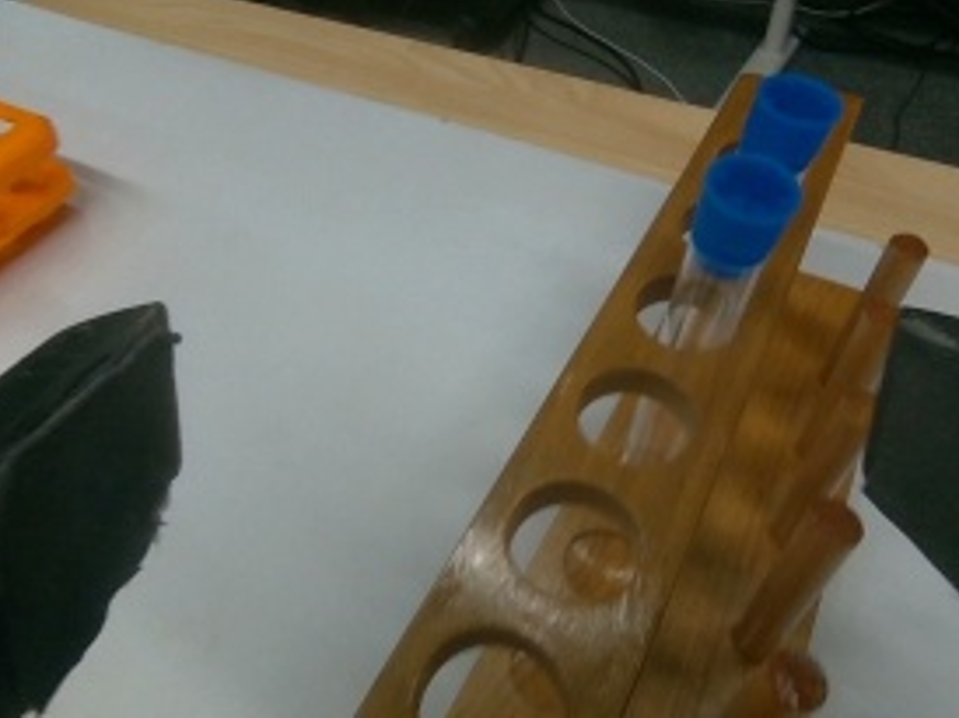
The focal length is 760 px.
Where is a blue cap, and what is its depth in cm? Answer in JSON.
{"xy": [750, 187], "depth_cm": 13.4}
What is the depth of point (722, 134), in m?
0.21
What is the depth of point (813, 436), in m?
0.21
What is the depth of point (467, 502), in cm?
22.9
